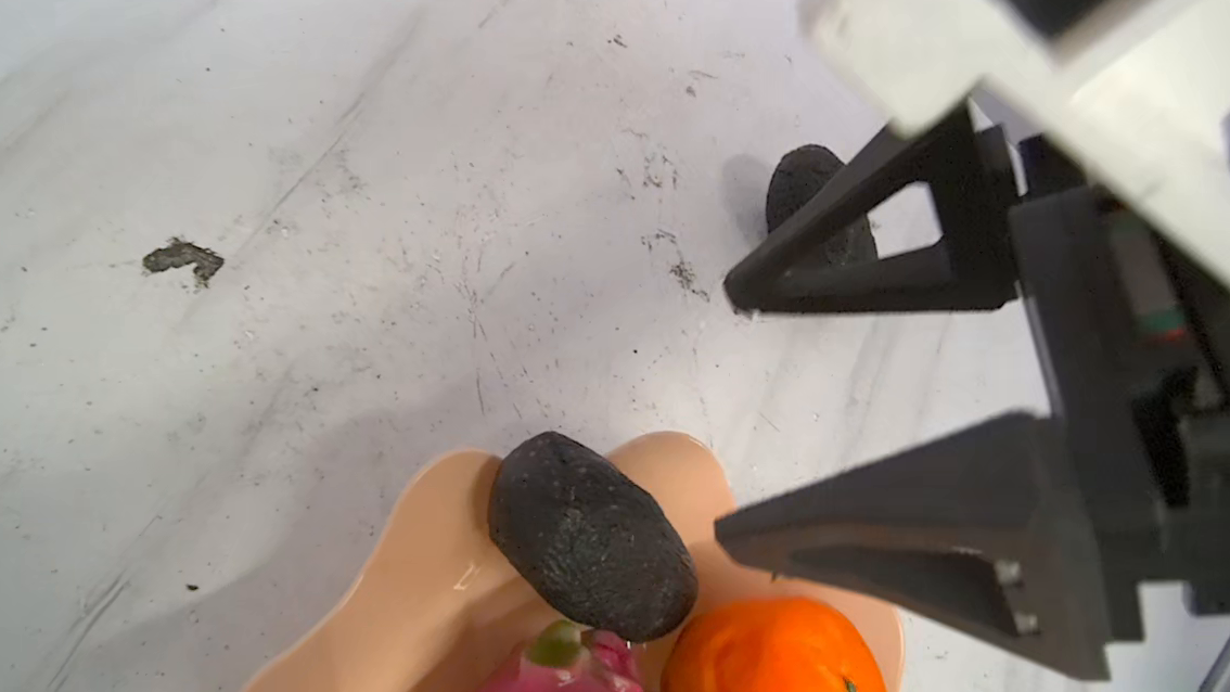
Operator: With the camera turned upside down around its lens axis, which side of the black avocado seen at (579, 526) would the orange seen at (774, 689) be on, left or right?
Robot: left
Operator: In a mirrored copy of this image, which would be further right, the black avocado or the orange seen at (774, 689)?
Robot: the black avocado
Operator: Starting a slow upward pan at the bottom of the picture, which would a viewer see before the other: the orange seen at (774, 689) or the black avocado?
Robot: the orange
